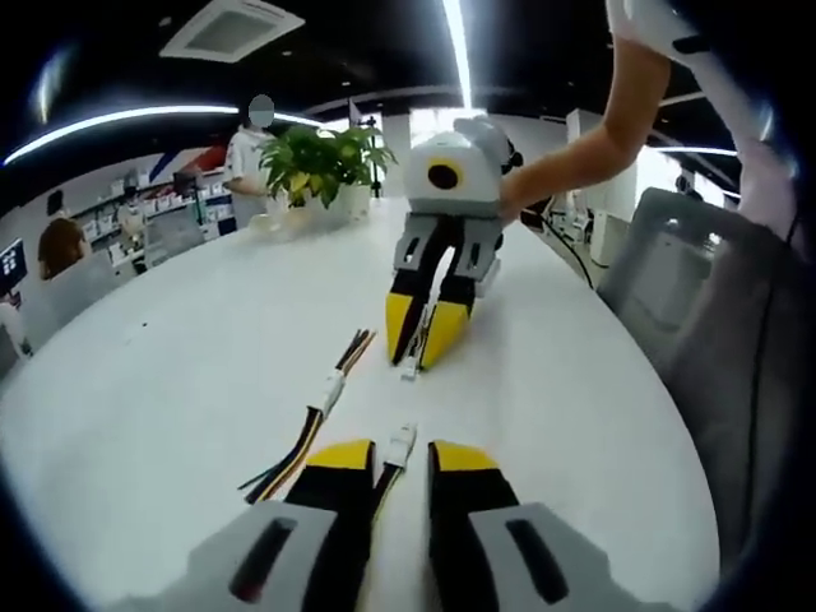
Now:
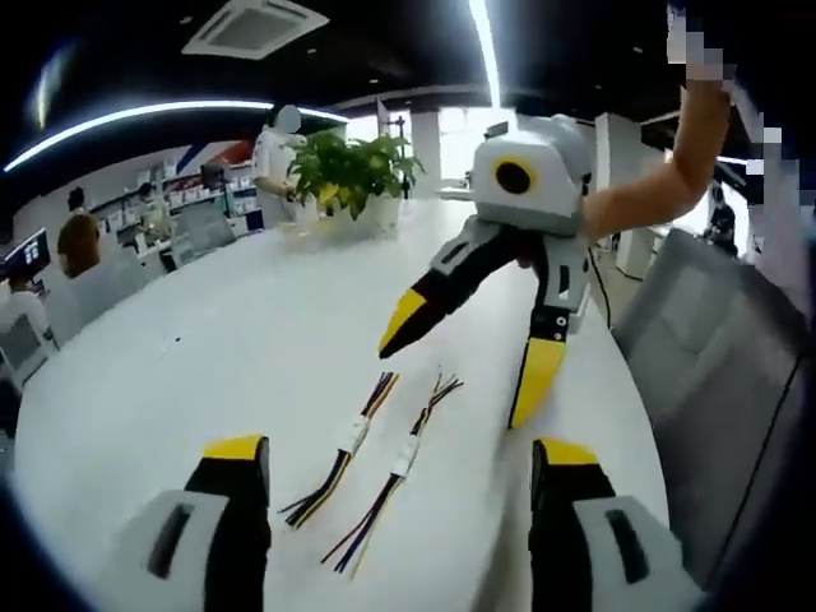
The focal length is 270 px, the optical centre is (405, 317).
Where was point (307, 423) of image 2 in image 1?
[276, 385]
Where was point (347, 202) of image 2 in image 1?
[318, 190]
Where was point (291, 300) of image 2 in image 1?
[262, 279]
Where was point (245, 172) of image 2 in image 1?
[217, 179]
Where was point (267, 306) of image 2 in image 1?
[238, 287]
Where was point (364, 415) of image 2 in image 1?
[338, 368]
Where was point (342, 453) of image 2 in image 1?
[312, 410]
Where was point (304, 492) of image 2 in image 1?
[269, 459]
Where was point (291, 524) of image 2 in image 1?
[251, 501]
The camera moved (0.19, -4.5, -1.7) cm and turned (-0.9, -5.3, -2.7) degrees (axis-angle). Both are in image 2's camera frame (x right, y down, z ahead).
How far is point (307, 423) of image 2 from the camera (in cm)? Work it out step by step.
Same point in image 1: (276, 385)
Lens distortion: too large to triangulate
Estimated depth ≈ 19.5 cm
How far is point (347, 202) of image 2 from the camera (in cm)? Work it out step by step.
Same point in image 1: (318, 190)
Lens distortion: too large to triangulate
Estimated depth ≈ 62.5 cm
